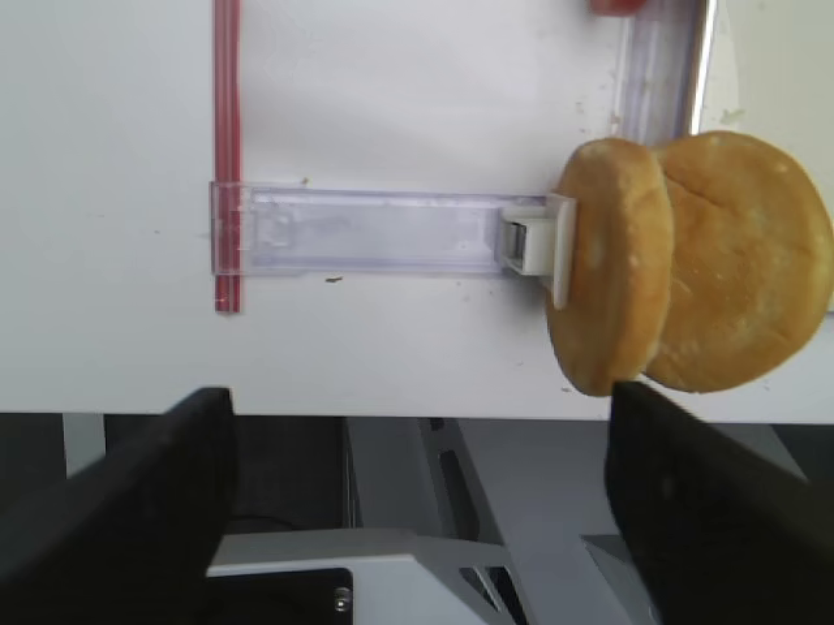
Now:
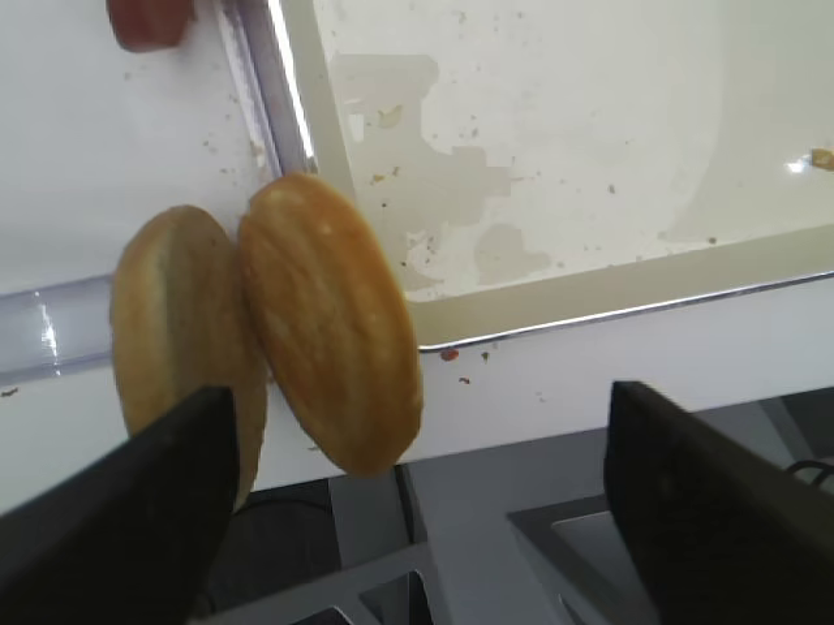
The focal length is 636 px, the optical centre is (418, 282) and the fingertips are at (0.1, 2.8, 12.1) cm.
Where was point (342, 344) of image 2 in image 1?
[769, 261]
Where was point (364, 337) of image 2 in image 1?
[806, 254]
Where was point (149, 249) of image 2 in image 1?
[648, 160]
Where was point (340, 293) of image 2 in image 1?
[789, 219]
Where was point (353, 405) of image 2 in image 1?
[755, 314]
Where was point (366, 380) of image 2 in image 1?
[792, 291]
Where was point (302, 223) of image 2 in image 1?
[751, 163]
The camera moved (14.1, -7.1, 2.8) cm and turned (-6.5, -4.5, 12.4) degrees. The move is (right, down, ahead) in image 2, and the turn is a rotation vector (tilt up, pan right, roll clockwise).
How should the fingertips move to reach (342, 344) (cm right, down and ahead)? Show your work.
Match in image 1: (769, 261)
Lens distortion: small
Without the rotation = (769, 261) rotated by (6.5, 4.5, -12.4) degrees = (822, 100)
Disparity in x = 822 - 342 = 480 px
Pixels from centre = 822 - 418 = 404 px
Depth = (focal length · move right - pixels from centre · move ahead) / disparity = (636 · 14.1 - 404 · 2.8) / 480 = (8967.6 - 1131.2) / 480 = 7836.4 / 480 = 16.3 cm
Right of the camera = (x - centre x) · depth / focal length = (342 - 418) · 16.3 / 636 = -1.9 cm
Down from the camera = (y - centre y) · depth / focal length = (344 - 282) · 16.3 / 636 = 1.6 cm
From the fingertips = (right, down, depth) - fingertips = (-1.9, 1.6, 16.3) - (0.1, 2.8, 12.1) = (-2.0, -1.2, 4.2) cm
Between the fingers? no
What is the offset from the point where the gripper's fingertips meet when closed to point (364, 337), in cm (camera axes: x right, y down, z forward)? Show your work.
Match in image 1: (806, 254)
Lens distortion: small
Without the rotation = (806, 254) rotated by (6.5, 4.5, -12.4) degrees = (862, 83)
Disparity in x = 862 - 364 = 498 px
Pixels from centre = 862 - 418 = 444 px
Depth = (focal length · move right - pixels from centre · move ahead) / disparity = (636 · 14.1 - 444 · 2.8) / 498 = (8967.6 - 1243.2) / 498 = 7724.4 / 498 = 15.5 cm
Right of the camera = (x - centre x) · depth / focal length = (364 - 418) · 15.5 / 636 = -1.3 cm
Down from the camera = (y - centre y) · depth / focal length = (337 - 282) · 15.5 / 636 = 1.3 cm
From the fingertips = (right, down, depth) - fingertips = (-1.3, 1.3, 15.5) - (0.1, 2.8, 12.1) = (-1.4, -1.5, 3.4) cm
Between the fingers? no
